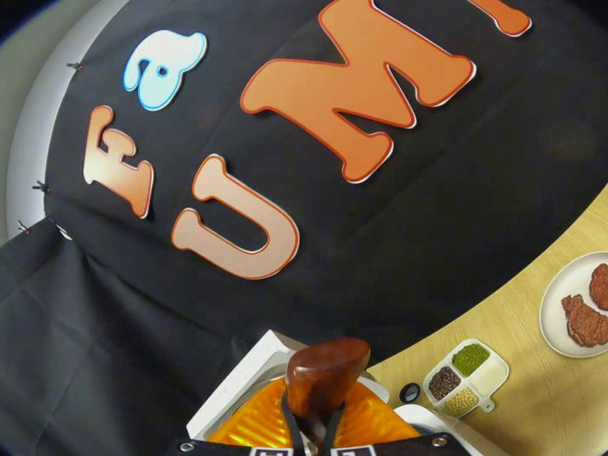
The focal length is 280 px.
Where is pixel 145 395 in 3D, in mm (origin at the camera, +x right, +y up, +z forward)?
(-421, -481, 494)

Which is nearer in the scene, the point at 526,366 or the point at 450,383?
the point at 526,366

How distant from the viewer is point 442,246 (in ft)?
1.762

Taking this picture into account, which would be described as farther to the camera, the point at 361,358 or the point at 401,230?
the point at 401,230

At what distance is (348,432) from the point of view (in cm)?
7.3

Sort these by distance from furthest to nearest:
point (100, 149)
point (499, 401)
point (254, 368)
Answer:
point (100, 149) → point (499, 401) → point (254, 368)

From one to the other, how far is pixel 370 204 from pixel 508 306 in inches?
14.97

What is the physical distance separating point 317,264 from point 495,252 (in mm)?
421

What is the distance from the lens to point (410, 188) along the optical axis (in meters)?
0.493

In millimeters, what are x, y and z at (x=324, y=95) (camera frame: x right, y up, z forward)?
(35, 268, 436)

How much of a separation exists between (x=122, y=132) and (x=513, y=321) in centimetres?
99.7

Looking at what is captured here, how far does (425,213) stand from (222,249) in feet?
1.533

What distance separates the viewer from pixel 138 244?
711 millimetres

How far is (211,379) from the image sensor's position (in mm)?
642

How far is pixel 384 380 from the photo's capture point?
1.938ft

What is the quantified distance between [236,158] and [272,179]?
8.9 cm

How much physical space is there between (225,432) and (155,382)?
0.712 m

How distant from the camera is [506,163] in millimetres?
418

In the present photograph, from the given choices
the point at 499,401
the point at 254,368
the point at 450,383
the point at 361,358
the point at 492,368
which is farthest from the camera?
the point at 450,383

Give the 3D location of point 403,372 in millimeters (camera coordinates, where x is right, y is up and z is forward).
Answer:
(248, -400, 559)

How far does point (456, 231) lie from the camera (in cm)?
51.3

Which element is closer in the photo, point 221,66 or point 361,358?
point 361,358

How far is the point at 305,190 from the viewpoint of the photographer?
536 mm
